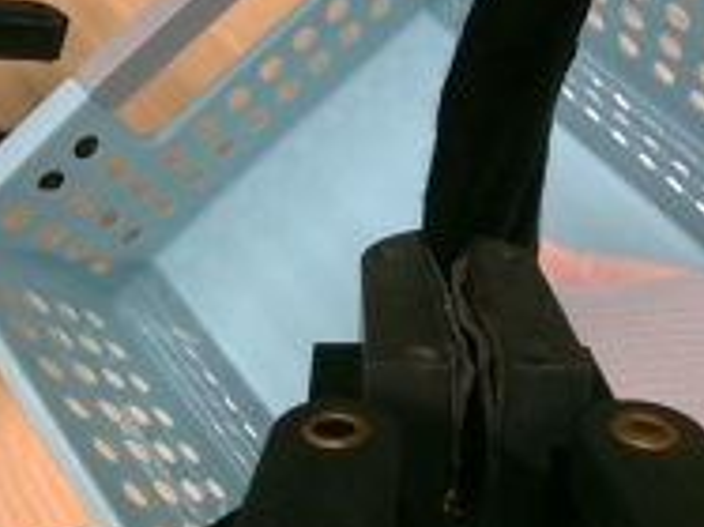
The range from the camera to the surface at [352, 220] is 29.0 centimeters.
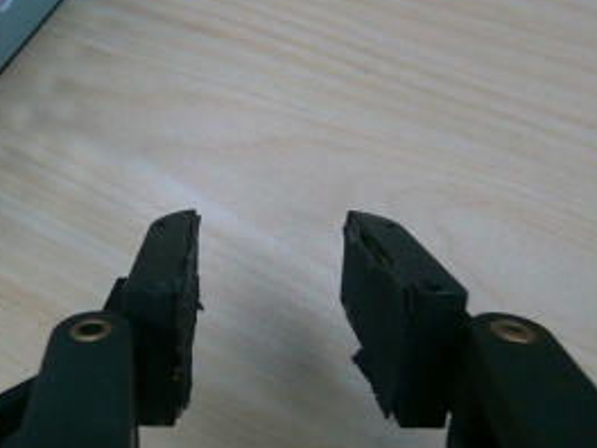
The range from the camera to the surface at [315, 39] is 17.1 centimeters.
